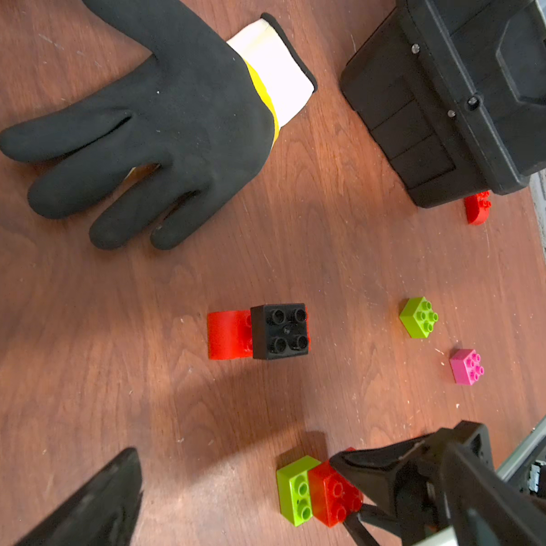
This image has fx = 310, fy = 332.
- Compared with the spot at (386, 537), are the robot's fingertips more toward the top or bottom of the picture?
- The robot's fingertips are closer to the top edge than the spot at (386, 537).
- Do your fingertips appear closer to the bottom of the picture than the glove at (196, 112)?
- Yes.
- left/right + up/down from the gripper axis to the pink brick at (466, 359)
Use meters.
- To line the gripper up with the pink brick at (466, 359) in its own frame, it should move 0.218 metres right and 0.170 metres down.
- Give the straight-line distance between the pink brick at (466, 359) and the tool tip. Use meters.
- That's about 0.368 metres.
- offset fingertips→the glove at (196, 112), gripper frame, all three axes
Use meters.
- Looks like 0.072 metres left, 0.090 metres up and 0.192 metres forward.
